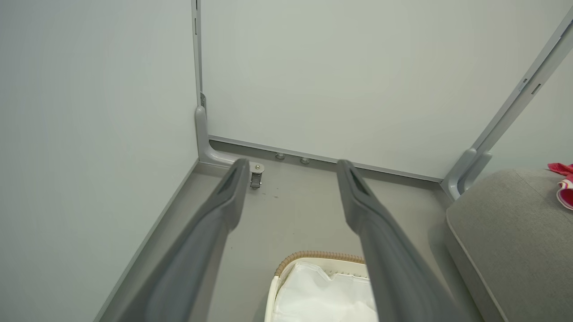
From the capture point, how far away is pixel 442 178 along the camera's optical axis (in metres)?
0.843

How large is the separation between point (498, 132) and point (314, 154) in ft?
2.079

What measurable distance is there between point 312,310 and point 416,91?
65.3 centimetres

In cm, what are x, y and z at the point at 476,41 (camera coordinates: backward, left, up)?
(-56.5, -51.6, 30.5)

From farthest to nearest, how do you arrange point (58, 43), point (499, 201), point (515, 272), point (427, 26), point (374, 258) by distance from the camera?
point (427, 26), point (499, 201), point (515, 272), point (58, 43), point (374, 258)

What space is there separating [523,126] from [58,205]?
117.4 cm

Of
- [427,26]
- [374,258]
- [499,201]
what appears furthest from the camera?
[427,26]

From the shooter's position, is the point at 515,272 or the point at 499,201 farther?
the point at 499,201

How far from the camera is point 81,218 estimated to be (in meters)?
0.275

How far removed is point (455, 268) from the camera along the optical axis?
0.616 metres

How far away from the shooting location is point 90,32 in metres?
0.237

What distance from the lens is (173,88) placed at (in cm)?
45.1

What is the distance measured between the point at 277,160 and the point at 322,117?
262mm

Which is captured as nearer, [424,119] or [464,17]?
[464,17]

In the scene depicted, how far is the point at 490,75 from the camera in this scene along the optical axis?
615 mm

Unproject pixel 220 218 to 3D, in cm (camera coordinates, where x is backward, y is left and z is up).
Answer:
(-7.7, 2.4, -2.3)

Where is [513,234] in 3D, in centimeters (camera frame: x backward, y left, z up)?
(-43.3, -48.0, -17.3)

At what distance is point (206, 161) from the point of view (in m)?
0.675

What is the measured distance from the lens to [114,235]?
350 millimetres

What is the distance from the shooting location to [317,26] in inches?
22.34

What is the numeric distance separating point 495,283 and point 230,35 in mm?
875

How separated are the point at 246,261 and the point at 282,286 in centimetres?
15.6
